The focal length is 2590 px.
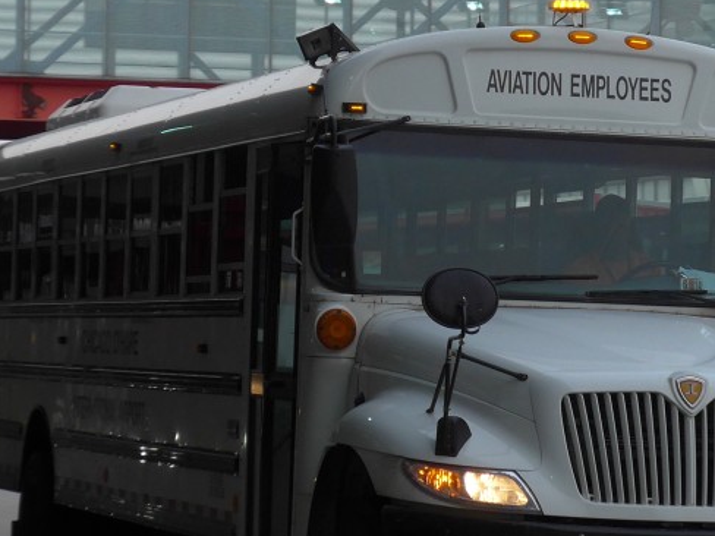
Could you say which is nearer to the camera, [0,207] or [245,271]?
[245,271]

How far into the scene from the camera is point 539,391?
31.8ft

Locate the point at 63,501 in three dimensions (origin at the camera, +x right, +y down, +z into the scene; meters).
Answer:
(-1.62, 1.29, 14.41)

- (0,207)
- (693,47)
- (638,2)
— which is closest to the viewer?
(693,47)

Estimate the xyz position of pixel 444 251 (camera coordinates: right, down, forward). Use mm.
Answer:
(359, -70, 10676)

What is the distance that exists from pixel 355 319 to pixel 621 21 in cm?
4576

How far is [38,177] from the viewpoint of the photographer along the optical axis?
50.1 feet

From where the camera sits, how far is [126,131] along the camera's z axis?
13668 mm

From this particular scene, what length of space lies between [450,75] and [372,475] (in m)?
1.88

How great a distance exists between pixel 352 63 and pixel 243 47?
1767 inches

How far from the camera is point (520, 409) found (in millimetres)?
9747

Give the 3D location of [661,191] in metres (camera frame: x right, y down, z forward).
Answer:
(1.29, -0.33, 10.98)

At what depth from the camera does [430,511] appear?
9.66 metres

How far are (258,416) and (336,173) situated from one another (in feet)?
3.92

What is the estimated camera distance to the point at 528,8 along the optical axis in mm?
56725

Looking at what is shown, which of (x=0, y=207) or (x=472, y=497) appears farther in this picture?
(x=0, y=207)

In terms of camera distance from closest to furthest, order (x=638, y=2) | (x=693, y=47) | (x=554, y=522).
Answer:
(x=554, y=522) → (x=693, y=47) → (x=638, y=2)

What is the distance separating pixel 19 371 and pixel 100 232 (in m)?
1.92

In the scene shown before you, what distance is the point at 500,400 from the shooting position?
32.2 ft

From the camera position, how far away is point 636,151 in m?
11.1

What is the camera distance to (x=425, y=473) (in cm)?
976

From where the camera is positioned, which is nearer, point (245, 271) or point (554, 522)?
point (554, 522)

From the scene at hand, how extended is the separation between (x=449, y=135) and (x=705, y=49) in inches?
52.6
